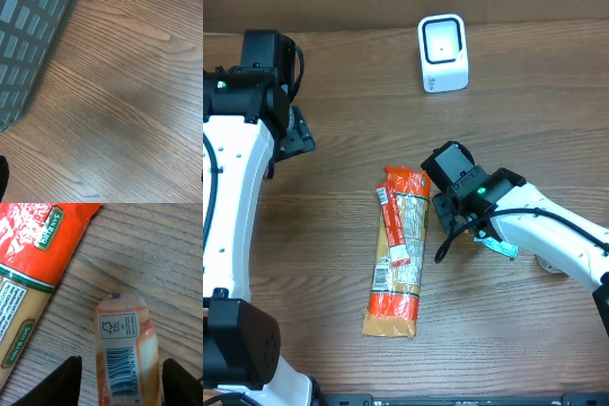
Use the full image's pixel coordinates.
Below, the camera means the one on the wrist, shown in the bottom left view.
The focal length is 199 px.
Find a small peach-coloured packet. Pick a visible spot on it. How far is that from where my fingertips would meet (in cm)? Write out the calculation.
Where the fingertips would meet: pixel (121, 367), depth ≈ 9.5 cm
Small peach-coloured packet: pixel (127, 326), depth ≈ 8.7 cm
Forward = object depth − fingertip depth = 8.7 − 9.5 = -0.8 cm
Right of the fingertips ≈ 0.2 cm
Down from the fingertips ≈ -2.1 cm
Distance = √(forward² + right² + down²) = √((-0.8)² + 0.2² + (-2.1)²) = 2.3 cm
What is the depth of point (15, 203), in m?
0.100
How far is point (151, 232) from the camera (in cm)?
13.9
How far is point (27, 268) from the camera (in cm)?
10.7
